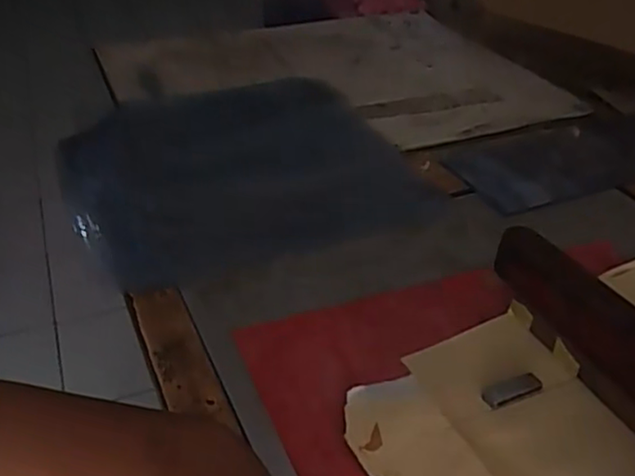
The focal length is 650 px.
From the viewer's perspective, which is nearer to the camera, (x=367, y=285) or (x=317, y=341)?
(x=317, y=341)

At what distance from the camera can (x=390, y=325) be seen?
0.429 meters

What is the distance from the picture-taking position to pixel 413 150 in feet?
2.006

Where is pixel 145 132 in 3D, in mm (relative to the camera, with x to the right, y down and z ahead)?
(-162, -100, 601)

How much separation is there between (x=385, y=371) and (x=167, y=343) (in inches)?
5.42

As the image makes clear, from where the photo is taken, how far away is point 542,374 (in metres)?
0.397

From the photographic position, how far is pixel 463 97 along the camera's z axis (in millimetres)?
710

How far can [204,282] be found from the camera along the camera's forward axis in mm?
453

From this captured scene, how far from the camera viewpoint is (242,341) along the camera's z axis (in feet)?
1.359

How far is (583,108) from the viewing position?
2.288 ft

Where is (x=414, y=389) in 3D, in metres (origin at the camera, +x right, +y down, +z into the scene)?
(0.057, 0.090, 0.384)

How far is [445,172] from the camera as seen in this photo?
59.0 centimetres

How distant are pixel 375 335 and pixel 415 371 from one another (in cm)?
3.7

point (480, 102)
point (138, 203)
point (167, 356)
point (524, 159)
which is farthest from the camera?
point (480, 102)

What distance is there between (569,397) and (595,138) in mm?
379

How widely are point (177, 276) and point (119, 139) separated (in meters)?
0.202

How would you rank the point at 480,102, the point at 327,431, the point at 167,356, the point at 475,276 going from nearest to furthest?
the point at 327,431 < the point at 167,356 < the point at 475,276 < the point at 480,102

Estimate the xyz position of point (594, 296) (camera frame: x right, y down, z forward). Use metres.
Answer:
(0.157, 0.033, 0.373)

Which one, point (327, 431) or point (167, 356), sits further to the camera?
point (167, 356)

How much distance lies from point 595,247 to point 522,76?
11.48 inches

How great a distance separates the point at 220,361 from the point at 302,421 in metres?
0.068

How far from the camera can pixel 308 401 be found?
0.376 metres

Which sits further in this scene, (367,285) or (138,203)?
(138,203)
